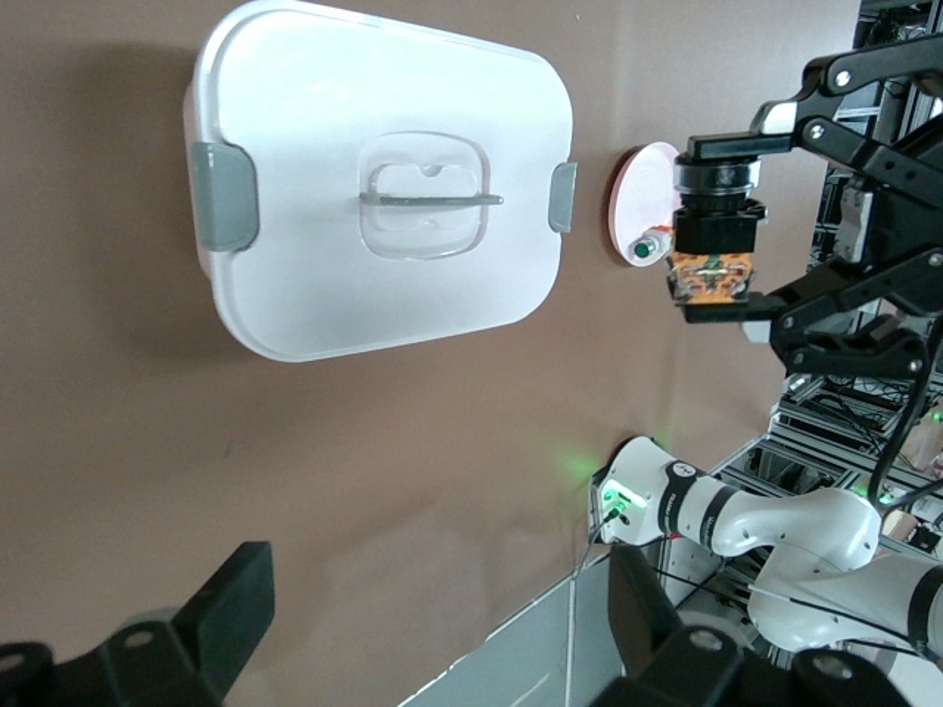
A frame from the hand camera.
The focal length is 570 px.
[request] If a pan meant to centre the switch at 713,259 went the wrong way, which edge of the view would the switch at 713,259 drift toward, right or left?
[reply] Right.
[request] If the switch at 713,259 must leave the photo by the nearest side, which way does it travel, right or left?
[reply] Right.
